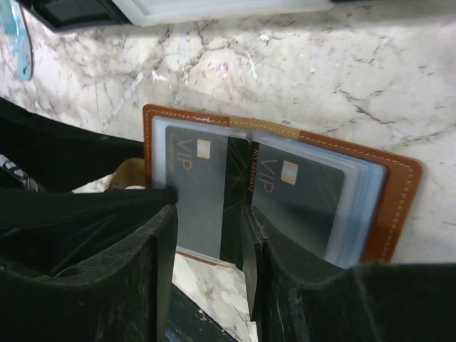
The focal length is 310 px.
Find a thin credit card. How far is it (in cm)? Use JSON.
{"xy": [296, 187], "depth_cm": 15.4}
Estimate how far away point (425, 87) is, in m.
0.121
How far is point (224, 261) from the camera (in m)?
0.206
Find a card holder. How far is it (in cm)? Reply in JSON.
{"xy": [402, 167], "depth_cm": 12.6}
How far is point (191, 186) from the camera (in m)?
0.194
